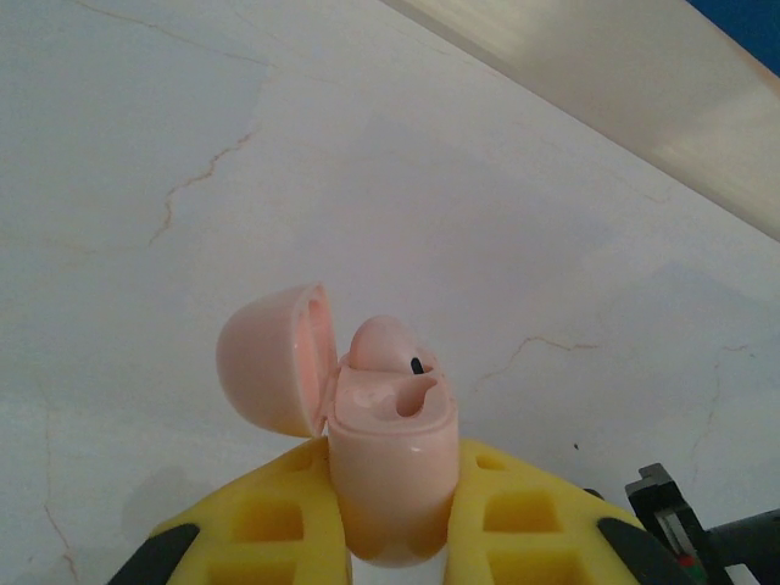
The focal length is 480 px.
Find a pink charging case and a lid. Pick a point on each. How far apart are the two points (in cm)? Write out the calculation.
Pink charging case: at (388, 414), depth ≈ 7.5 cm
Lid: at (277, 341), depth ≈ 6.9 cm
Gap across the image ≈ 2.0 cm
Depth gap = 7.5 − 6.9 = 0.6 cm
Straight-line distance = √(gap across the image² + depth gap²) = √(2.0² + 0.6²) = 2.1 cm
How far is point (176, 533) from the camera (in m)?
0.060
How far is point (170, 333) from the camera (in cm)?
20.0
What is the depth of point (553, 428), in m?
0.283
